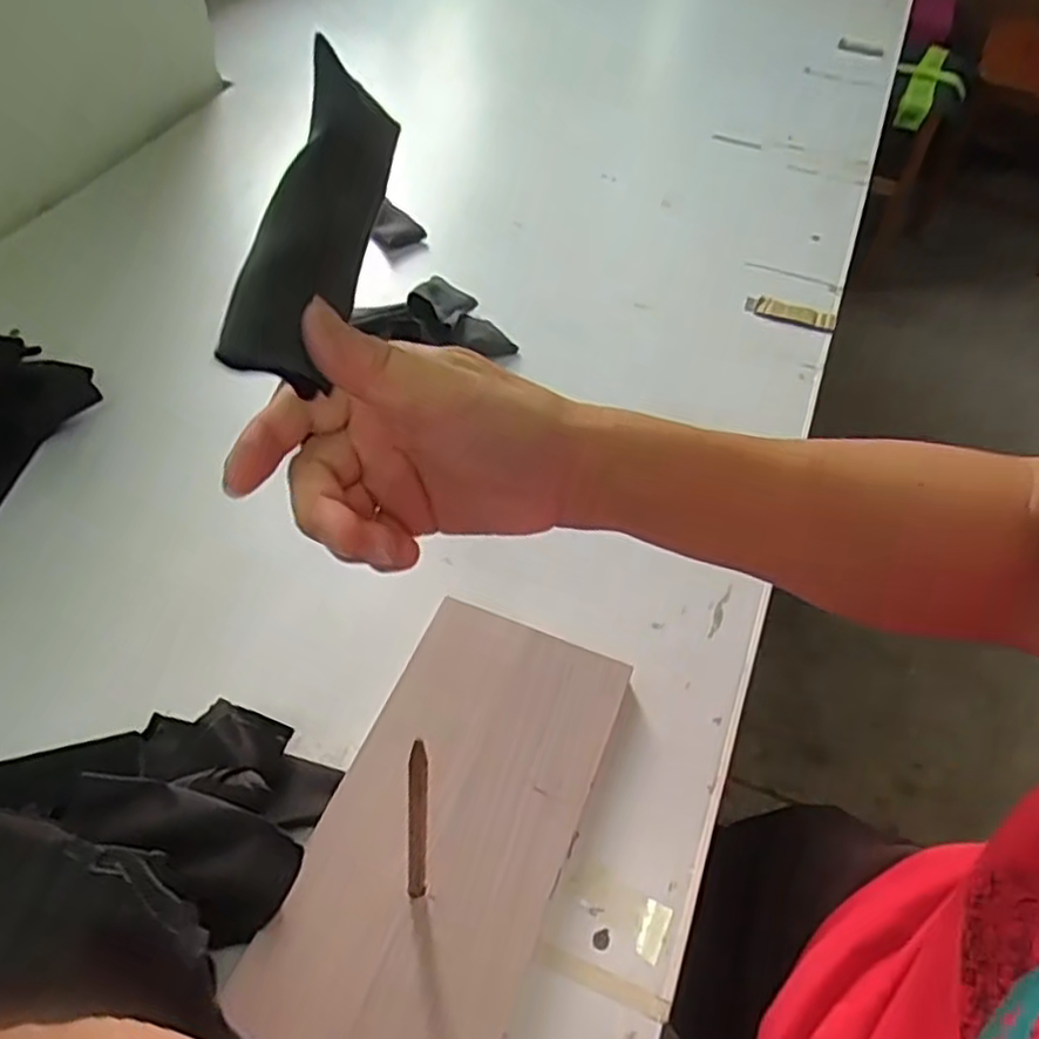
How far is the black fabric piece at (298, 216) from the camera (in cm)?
25.8
